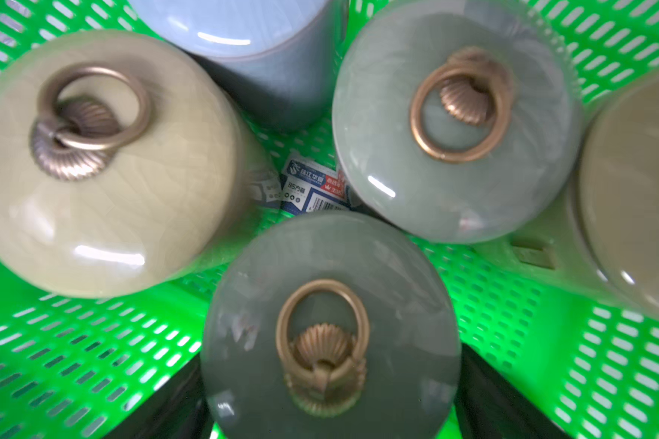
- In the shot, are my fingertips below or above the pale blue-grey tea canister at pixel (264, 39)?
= below
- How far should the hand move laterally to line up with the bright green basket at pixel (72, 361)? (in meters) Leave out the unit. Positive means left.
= 0.110
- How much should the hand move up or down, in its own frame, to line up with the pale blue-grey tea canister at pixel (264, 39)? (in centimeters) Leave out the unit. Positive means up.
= 9.8
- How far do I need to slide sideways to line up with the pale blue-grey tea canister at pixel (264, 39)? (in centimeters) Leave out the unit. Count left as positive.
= 2.3
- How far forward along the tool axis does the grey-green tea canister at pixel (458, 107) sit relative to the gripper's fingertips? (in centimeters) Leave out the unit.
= 0.9
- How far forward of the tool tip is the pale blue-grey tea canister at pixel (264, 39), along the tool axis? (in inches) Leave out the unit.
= 1.2
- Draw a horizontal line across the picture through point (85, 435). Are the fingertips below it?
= no
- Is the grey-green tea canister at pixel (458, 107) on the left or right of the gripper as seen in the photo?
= right
